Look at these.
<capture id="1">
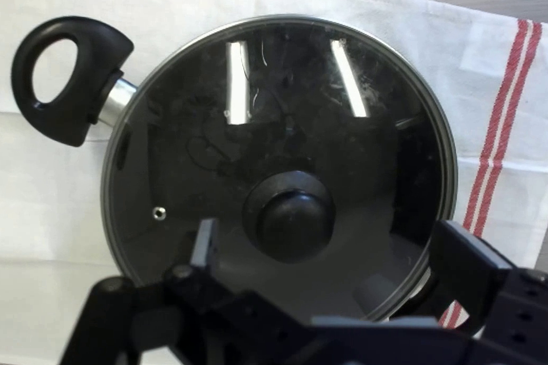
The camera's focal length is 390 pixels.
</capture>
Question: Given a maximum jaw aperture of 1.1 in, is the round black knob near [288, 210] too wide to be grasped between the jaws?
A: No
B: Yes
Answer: B

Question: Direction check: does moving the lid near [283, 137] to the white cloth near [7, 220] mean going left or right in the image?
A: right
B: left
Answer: B

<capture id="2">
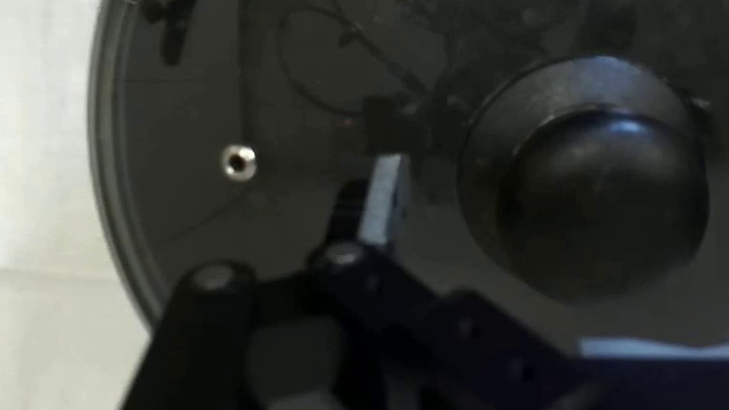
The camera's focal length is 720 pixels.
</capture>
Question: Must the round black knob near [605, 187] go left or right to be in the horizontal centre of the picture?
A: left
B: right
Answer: A

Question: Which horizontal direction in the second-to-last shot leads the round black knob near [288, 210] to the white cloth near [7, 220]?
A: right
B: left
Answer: B

